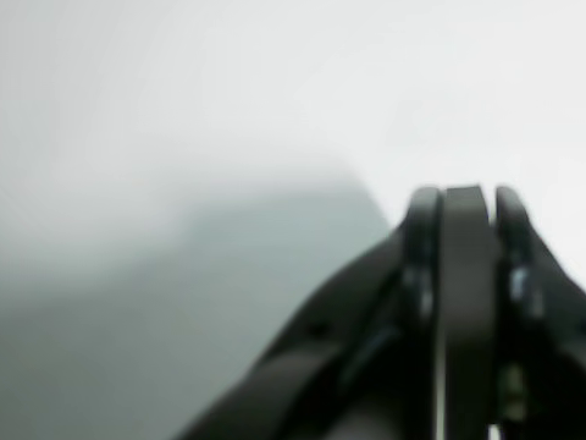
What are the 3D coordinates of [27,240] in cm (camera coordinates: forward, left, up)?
(16.2, 5.5, -0.5)

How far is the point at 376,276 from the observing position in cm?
9.6

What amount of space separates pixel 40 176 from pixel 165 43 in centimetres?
4.0

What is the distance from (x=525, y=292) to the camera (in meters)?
0.087

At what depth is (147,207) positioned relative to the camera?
0.156 m

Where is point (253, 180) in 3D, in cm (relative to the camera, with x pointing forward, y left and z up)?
(15.1, 0.8, 0.9)

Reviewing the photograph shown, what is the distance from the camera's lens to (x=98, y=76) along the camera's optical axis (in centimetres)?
16.4

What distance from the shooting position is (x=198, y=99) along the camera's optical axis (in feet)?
0.516

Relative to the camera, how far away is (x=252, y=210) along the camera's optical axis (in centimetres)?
15.0

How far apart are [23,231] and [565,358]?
126 mm

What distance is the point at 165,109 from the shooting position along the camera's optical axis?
15.9cm

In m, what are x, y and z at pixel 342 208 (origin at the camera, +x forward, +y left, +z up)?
(0.145, -0.011, 0.002)

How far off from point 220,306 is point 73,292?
32 millimetres

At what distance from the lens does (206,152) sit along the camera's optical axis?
155 mm

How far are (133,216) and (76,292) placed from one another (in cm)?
2.0

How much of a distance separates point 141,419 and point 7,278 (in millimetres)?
43

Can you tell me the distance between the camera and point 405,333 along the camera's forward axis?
0.296 feet
